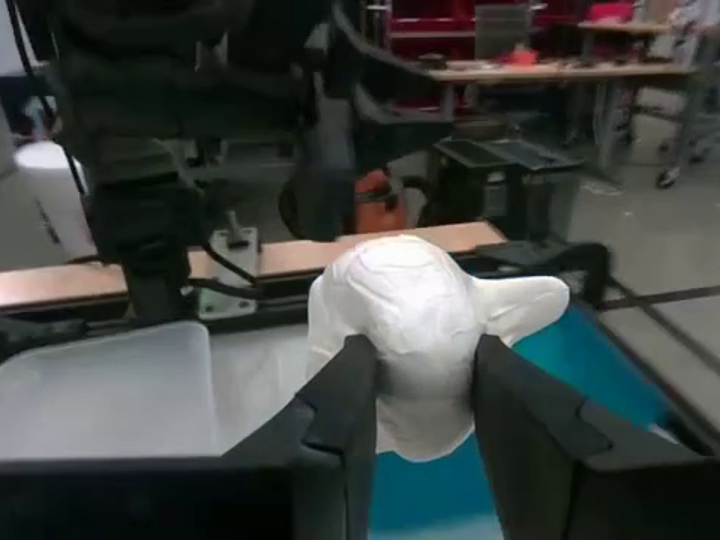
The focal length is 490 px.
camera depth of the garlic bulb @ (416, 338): 0.1 m
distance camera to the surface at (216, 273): 0.5 m
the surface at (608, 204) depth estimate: 3.0 m
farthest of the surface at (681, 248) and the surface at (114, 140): the surface at (681, 248)
